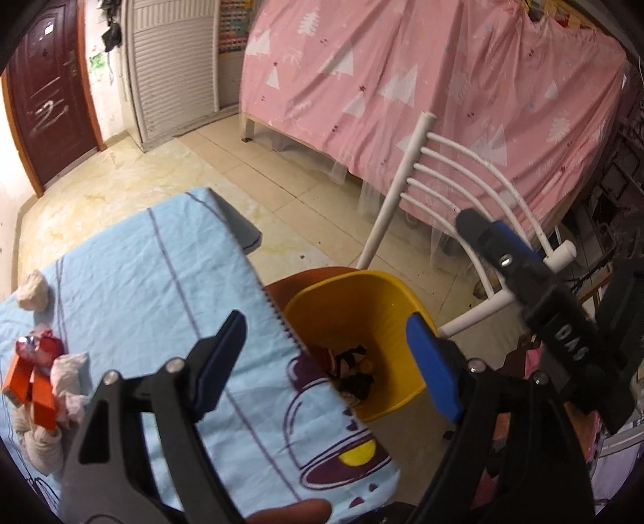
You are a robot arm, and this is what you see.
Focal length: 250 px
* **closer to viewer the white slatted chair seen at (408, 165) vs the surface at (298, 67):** the white slatted chair seen at (408, 165)
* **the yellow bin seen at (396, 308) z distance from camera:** 41 centimeters
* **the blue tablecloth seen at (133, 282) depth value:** 20 centimeters
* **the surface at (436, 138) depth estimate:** 39 centimeters
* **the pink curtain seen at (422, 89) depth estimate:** 87 centimeters
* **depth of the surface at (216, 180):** 141 centimeters
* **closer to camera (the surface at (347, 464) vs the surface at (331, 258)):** the surface at (347, 464)
